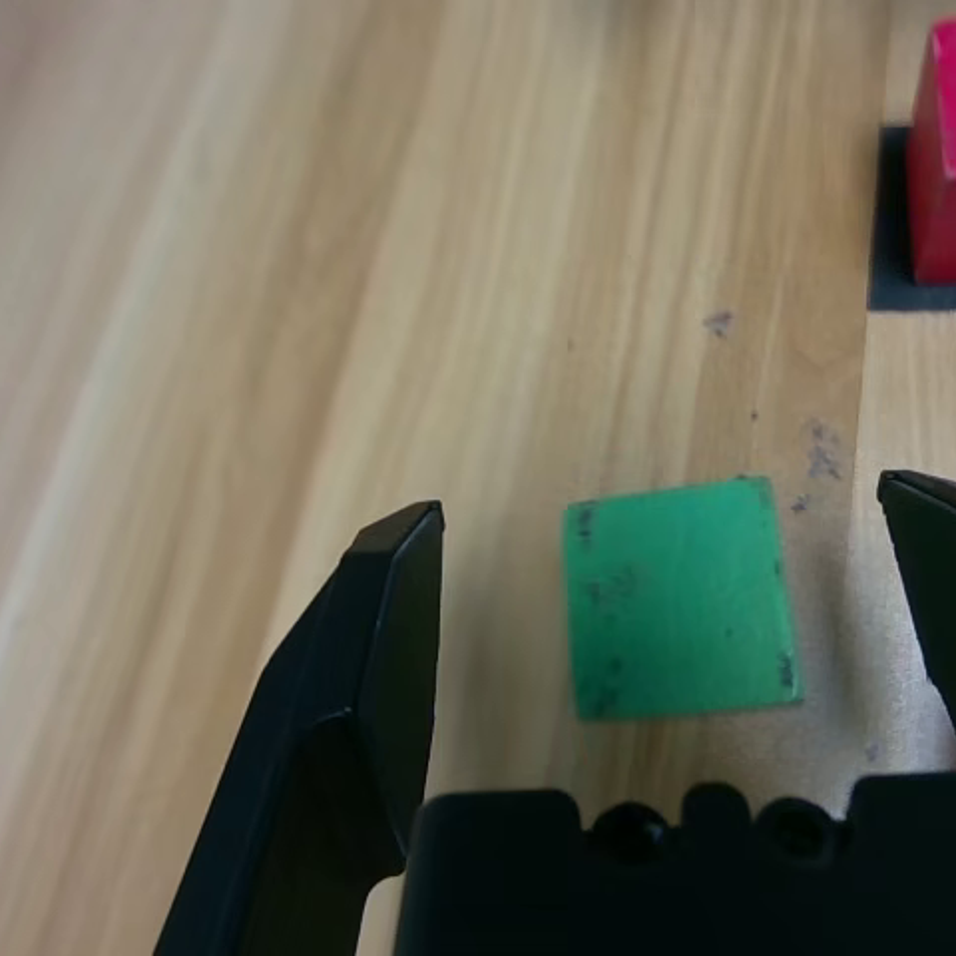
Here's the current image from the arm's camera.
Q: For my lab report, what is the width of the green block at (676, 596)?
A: 3.9 centimeters
